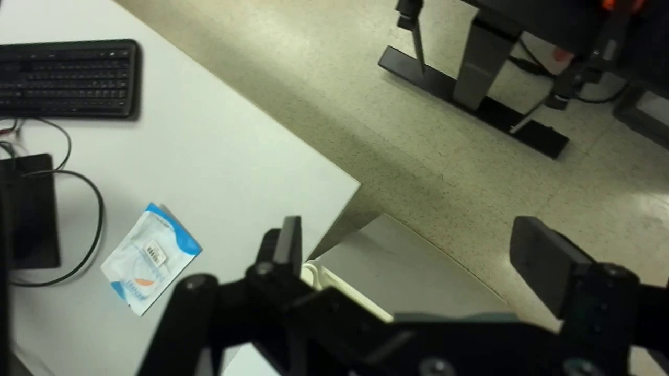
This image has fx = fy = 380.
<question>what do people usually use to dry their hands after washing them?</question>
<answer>a towel</answer>
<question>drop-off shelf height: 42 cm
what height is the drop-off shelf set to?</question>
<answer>the drop-off shelf height is 42 cm.</answer>
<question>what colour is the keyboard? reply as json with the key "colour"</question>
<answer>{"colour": "black"}</answer>
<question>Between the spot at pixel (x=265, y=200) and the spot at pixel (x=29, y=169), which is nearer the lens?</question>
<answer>the spot at pixel (x=265, y=200)</answer>
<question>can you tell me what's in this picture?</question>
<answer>a black robot gripper is seen from above, open over a floor beside a white desk that has a keyboard, a black box with cables and a small packet on it.</answer>
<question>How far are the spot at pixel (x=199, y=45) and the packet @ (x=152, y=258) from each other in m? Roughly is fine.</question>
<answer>1.3 m</answer>
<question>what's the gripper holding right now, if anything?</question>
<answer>nothing, it looks empty</answer>
